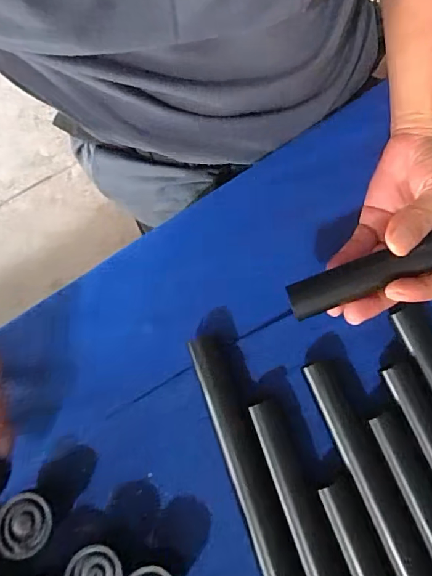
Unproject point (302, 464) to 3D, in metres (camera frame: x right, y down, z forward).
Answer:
(0.064, 0.116, 0.329)

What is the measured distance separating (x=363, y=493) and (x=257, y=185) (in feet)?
0.800

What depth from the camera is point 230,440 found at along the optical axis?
0.338m

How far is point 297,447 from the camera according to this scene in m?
0.332

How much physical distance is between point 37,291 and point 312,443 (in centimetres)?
92.4

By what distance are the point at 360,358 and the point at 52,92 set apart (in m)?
0.312

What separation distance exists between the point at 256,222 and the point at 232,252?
34 mm

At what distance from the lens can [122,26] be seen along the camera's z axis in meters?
0.238

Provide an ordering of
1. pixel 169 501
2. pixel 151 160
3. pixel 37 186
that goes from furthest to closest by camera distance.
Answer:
pixel 37 186, pixel 151 160, pixel 169 501

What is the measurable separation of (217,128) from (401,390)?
24.7 centimetres

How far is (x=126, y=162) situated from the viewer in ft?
1.403

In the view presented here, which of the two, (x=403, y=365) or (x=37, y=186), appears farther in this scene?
(x=37, y=186)

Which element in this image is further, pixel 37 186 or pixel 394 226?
pixel 37 186

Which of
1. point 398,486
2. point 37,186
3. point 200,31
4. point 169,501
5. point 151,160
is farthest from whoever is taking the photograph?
point 37,186

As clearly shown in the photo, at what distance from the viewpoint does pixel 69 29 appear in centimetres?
23.2

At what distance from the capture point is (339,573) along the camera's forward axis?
0.316m

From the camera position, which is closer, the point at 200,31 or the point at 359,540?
the point at 200,31

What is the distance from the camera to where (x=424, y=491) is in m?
0.310

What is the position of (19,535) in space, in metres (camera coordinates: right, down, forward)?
(-0.118, 0.148, 0.342)

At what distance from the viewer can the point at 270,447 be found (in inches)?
12.99

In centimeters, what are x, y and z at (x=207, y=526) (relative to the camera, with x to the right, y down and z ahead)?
(0.0, 15.7, 35.0)

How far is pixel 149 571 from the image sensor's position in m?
0.331

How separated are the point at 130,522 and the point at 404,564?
18.7cm
